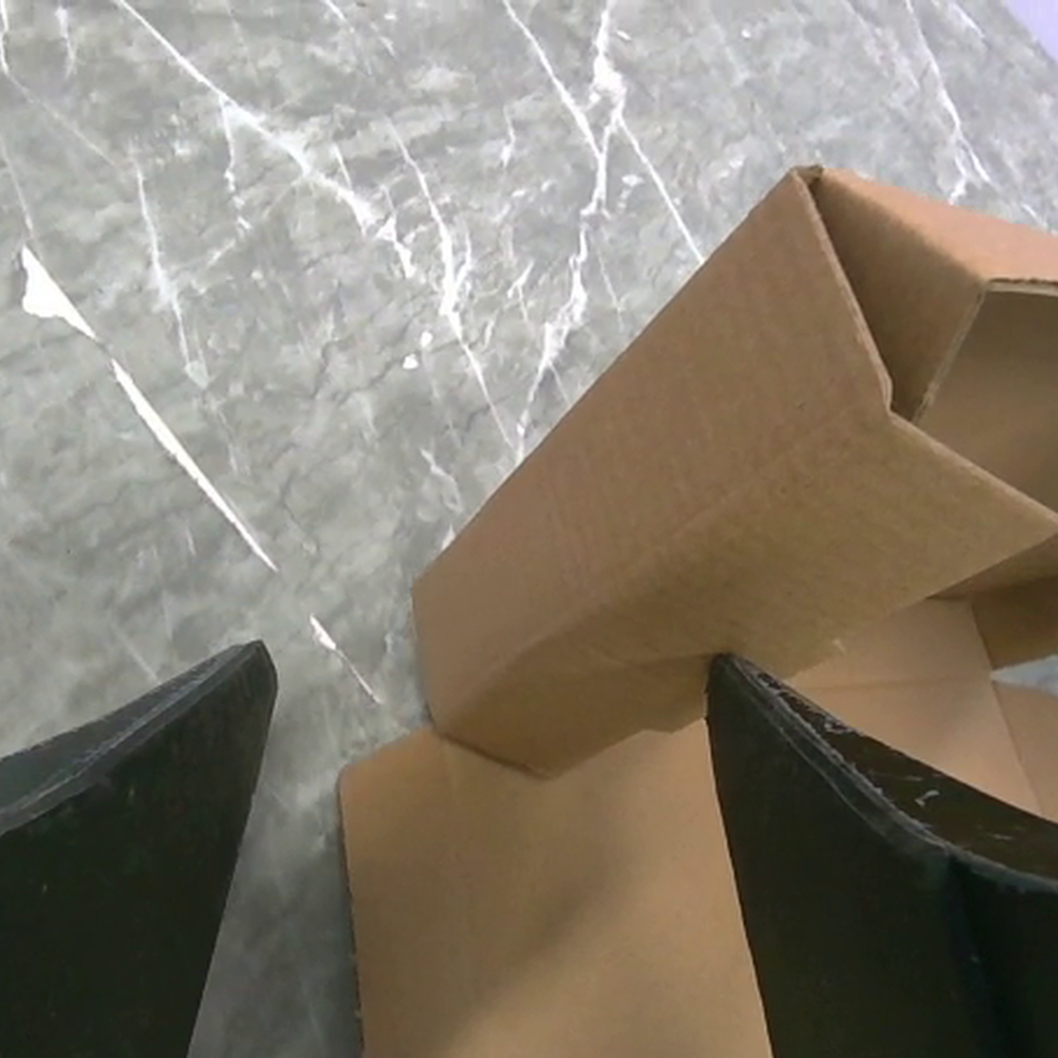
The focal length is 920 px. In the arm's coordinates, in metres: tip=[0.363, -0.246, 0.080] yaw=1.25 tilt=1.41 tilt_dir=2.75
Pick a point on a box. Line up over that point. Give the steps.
Box: pixel (863, 460)
Where the gripper would land: (384, 774)
Error right in the picture ≈ 0.024 m
Error up in the picture ≈ 0.007 m
Picture right, in the arm's axes = (cos(yaw), sin(yaw)) = (cos(1.25), sin(1.25)) = (0.315, 0.949)
Picture up, in the arm's axes = (-sin(yaw), cos(yaw)) = (-0.949, 0.315)
Move = error right × picture right + error up × picture up = 0.024 × (0.315, 0.949) + 0.007 × (-0.949, 0.315) = (0.001, 0.025) m
New position = tip + move = (0.363, -0.246) + (0.001, 0.025) = (0.364, -0.221) m
Distance to move = √(0.001² + 0.025²) = 0.025 m
Lined up before the move (within 0.02 m)? 0.025 ≥ 0.02, so no
